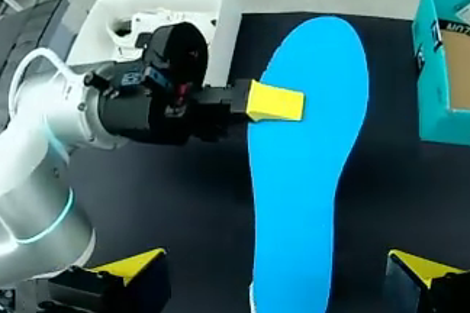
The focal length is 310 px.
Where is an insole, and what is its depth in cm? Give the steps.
Position in the image: (296, 157)
Edge pixels: (250, 164), (336, 181)
Apparent size = √((336 − 250)² + (181 − 164)²) = 88 px
True size ≈ 6.6 cm
Depth = focal length × true size ÷ apparent size = 310 × 6.6 ÷ 88 = 23.2 cm
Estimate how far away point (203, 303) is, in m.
0.521
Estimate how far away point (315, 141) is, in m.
0.220
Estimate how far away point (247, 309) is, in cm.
51.0
